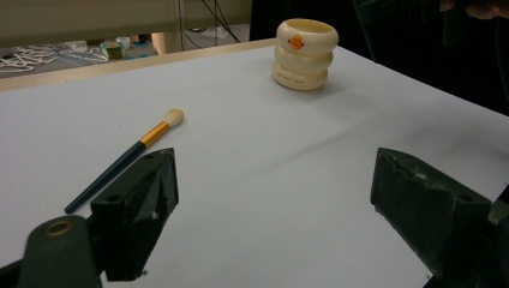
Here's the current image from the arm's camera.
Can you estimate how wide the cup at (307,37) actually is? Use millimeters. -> 97 mm
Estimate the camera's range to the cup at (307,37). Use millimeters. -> 399 mm
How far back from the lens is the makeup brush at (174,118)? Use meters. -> 0.342 m
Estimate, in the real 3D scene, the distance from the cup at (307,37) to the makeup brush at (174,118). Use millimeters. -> 234 mm
